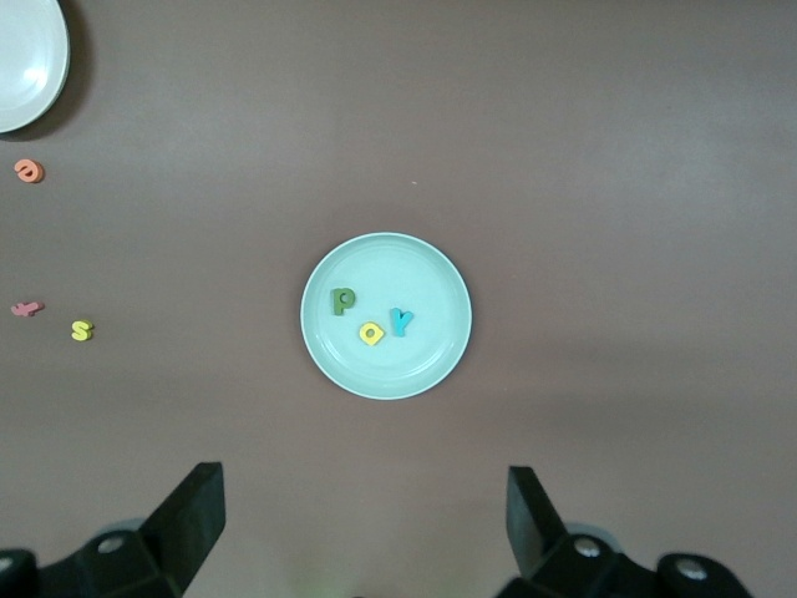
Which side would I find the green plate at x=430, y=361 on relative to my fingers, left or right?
It's right for the green plate at x=430, y=361.
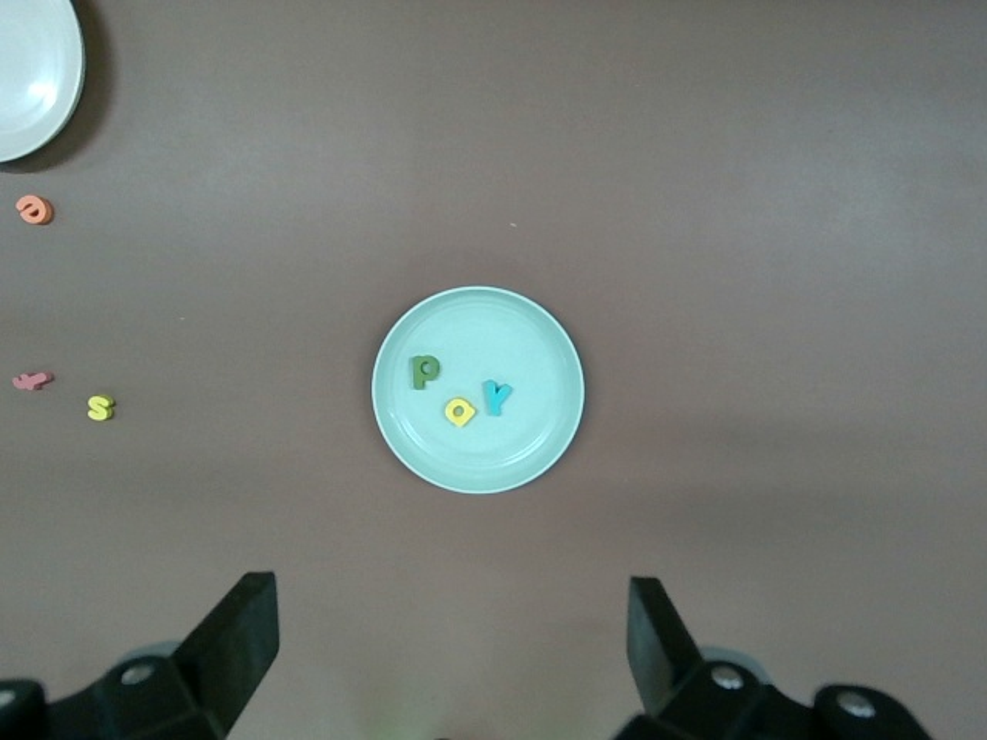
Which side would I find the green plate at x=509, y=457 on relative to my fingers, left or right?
It's right for the green plate at x=509, y=457.
